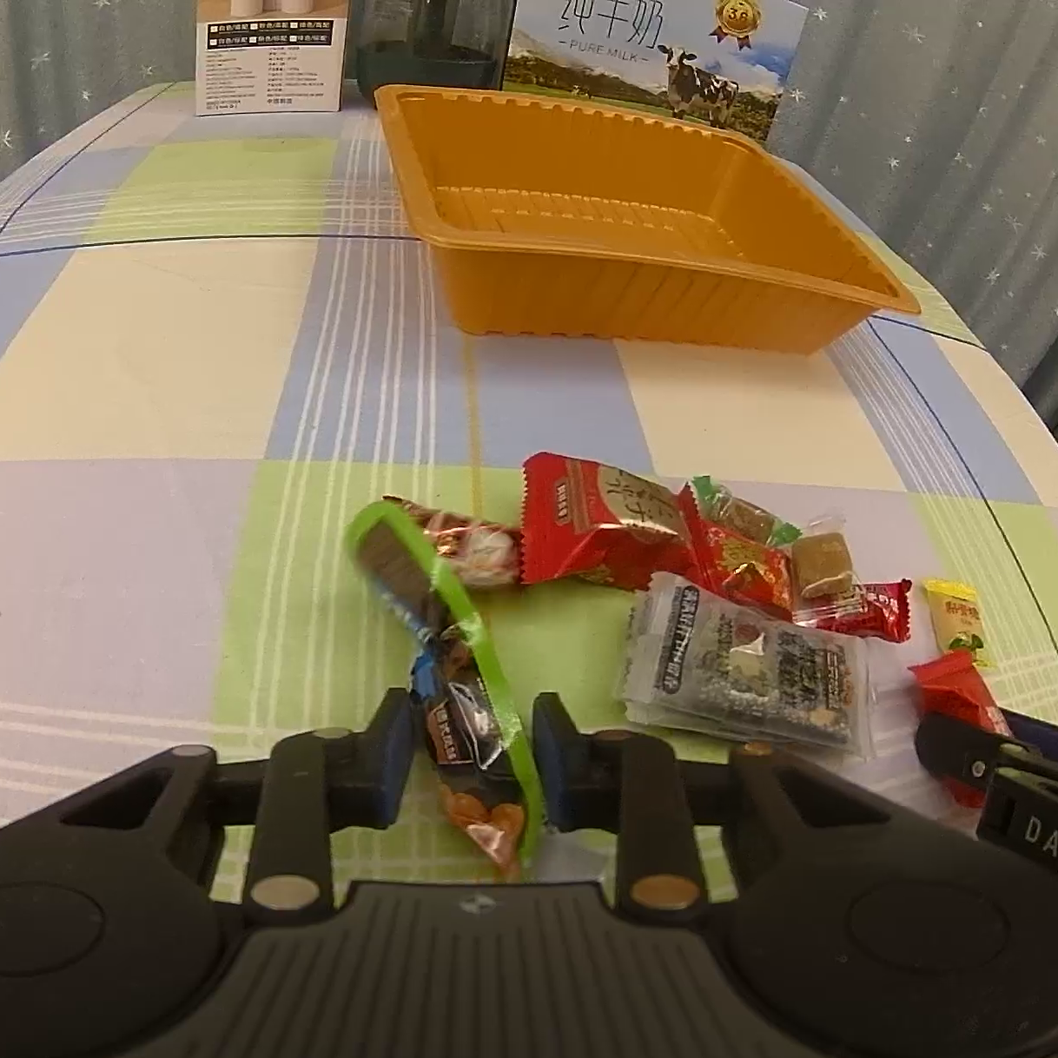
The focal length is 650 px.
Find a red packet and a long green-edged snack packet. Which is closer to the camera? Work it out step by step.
Red packet: at (601, 523), depth ≈ 18.3 cm
Long green-edged snack packet: at (490, 786), depth ≈ 13.7 cm
Comparison: 13.7 < 18.3
Closer to the camera: long green-edged snack packet
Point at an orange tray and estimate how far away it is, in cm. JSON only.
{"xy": [562, 217], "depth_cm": 36.2}
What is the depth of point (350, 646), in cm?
18.3
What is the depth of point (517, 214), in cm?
35.7
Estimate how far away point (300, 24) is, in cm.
39.7
